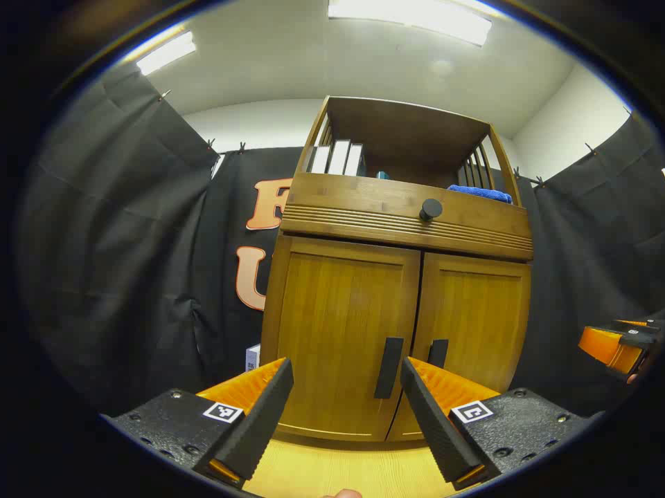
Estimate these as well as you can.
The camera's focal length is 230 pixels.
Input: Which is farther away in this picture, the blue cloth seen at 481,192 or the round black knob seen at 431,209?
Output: the blue cloth
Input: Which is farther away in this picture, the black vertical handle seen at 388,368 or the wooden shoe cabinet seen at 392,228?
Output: the wooden shoe cabinet
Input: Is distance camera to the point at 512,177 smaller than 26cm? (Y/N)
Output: N
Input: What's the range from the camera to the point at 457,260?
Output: ~37.7cm
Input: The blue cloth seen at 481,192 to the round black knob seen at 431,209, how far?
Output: ~19.9cm
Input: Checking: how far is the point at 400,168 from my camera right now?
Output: ~86.1cm
